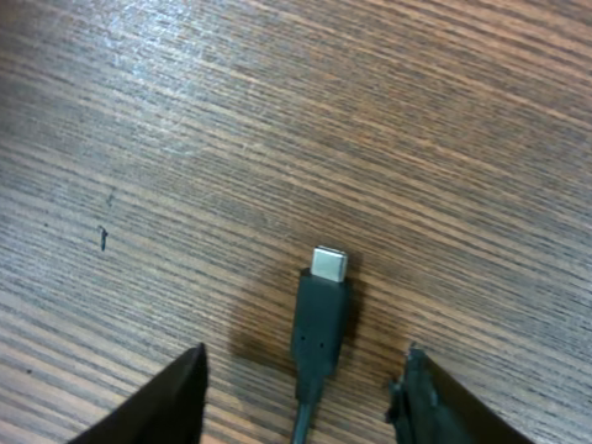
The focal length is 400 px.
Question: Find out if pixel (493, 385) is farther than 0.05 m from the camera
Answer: Yep.

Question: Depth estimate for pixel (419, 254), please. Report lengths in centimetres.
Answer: 9.3

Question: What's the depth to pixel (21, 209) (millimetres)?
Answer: 107

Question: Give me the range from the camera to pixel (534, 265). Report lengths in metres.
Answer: 0.089

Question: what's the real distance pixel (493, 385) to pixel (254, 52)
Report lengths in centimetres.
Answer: 9.7

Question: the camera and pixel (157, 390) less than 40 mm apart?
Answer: Nope.

